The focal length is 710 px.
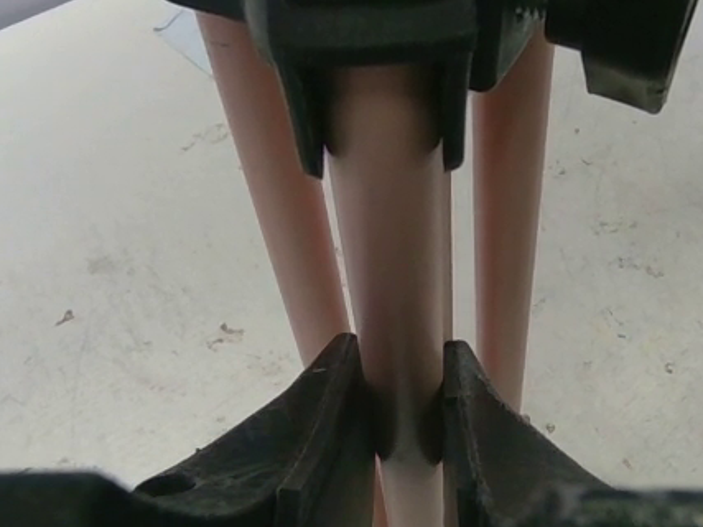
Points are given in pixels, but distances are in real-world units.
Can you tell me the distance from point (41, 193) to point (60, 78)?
0.11 m

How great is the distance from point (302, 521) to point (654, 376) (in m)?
0.36

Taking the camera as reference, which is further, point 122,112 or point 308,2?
point 122,112

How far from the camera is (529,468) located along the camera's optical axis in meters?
0.08

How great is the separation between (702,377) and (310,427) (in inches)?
13.60

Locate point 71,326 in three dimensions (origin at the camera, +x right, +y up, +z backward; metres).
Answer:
(-0.159, -0.037, -0.429)

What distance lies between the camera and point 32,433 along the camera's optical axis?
39.3cm

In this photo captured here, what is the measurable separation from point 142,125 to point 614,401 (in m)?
0.36

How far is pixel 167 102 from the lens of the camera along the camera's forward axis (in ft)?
1.74

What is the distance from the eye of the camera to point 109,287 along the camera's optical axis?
0.44 metres

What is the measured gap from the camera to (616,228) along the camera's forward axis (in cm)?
43.5

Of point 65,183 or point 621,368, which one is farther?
point 65,183

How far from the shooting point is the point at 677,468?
0.35m

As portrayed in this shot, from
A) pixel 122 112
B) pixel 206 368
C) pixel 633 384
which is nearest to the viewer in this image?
pixel 633 384

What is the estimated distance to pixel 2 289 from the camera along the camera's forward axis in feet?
1.47

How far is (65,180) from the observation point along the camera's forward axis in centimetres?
49.4

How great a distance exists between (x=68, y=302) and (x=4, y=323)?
36mm

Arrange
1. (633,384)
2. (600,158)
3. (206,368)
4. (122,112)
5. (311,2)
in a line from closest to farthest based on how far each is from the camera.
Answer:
1. (311,2)
2. (633,384)
3. (206,368)
4. (600,158)
5. (122,112)

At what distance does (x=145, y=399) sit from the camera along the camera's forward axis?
1.306 ft

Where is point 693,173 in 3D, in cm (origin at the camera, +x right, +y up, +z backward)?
(23.0, 6.0, -45.5)

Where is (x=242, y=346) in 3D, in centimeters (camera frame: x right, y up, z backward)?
(-6.0, -4.7, -41.1)

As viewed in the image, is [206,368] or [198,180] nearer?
[206,368]

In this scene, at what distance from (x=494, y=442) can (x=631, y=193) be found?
0.40 m
